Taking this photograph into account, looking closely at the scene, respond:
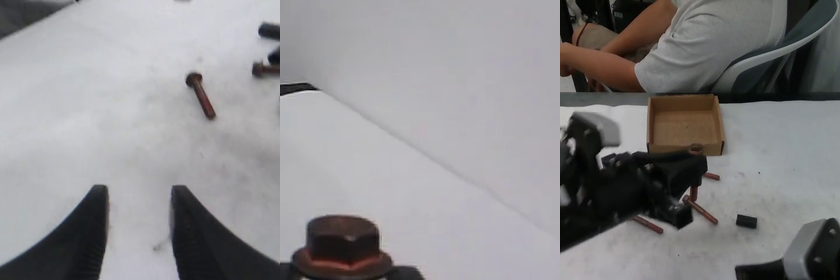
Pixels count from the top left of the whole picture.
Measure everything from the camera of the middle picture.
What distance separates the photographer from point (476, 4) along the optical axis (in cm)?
57.0

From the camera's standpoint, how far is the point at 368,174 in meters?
0.513

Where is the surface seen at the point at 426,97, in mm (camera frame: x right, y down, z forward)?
(7, -44, 614)

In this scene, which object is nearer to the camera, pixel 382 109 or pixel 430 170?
pixel 430 170

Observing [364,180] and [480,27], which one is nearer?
[364,180]

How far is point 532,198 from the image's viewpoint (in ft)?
1.903

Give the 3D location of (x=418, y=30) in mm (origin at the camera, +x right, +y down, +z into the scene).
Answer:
(-2, -112, 603)

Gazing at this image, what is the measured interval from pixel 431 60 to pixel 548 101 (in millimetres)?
124

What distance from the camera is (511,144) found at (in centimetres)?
58.1

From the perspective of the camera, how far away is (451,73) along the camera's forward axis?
23.41 inches

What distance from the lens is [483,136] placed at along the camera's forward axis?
0.594 meters

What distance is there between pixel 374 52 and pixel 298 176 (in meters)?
0.213

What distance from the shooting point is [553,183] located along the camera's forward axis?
22.40 inches

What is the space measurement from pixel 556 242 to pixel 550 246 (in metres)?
0.015

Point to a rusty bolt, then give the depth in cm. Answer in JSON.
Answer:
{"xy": [342, 244], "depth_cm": 10.4}

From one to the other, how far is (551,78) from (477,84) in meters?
0.070

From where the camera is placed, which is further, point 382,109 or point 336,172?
point 382,109

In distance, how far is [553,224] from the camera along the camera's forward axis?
0.561 m
